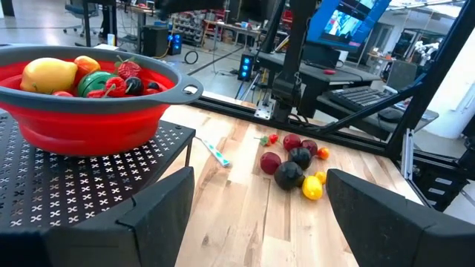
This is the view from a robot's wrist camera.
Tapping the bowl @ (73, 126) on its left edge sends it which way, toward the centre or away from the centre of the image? toward the centre
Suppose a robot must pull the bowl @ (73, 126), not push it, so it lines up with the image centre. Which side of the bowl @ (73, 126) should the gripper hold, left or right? right
